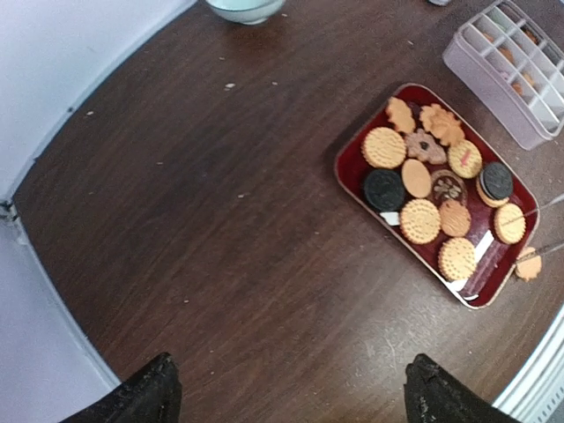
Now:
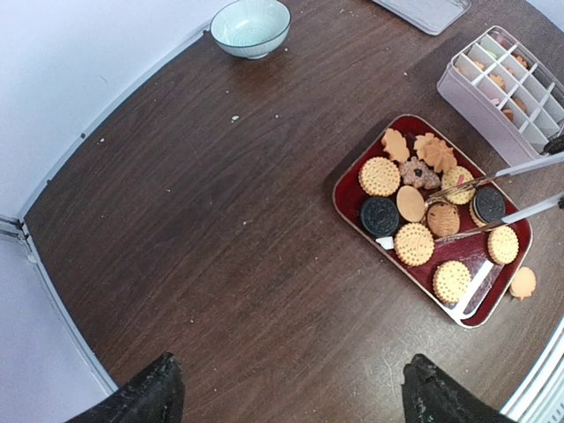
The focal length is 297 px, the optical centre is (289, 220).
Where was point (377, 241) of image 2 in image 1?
[381, 215]
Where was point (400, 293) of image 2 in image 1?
[404, 270]
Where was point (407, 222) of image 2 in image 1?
[413, 197]
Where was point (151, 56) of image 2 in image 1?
[141, 25]
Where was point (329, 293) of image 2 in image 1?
[330, 271]
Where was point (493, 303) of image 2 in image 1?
[498, 284]
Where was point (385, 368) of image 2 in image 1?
[388, 349]
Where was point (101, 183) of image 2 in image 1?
[90, 158]
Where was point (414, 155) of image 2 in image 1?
[420, 127]
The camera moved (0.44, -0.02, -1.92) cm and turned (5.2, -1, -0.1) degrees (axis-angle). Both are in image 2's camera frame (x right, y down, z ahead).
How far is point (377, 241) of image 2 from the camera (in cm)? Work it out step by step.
In image 1: (381, 215)
Lens distortion: small
With the camera's turn undone = (381, 215) rotated by (-5.2, 1, 0.1) degrees = (387, 242)
Parallax in x = 387 - 377 = 10 px
Pixels from centre = 387 - 289 = 98 px
Depth = (focal length * move right - pixels from centre * move ahead) / parallax = (297 * 0.44 - 98 * (-1.92)) / 10 = (130.68 - (-188.16)) / 10 = 318.84 / 10 = 31.9 cm
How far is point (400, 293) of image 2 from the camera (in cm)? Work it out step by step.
In image 1: (404, 270)
Lens distortion: too large to triangulate
Depth by eye ~ 31.1 cm
